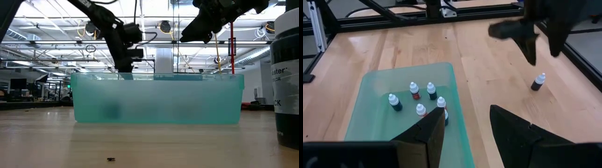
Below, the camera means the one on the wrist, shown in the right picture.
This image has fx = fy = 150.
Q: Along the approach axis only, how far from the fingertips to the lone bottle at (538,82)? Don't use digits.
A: Two hundred twenty-one millimetres.
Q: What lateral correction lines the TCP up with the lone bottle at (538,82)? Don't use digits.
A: One hundred eighty millimetres to the right.
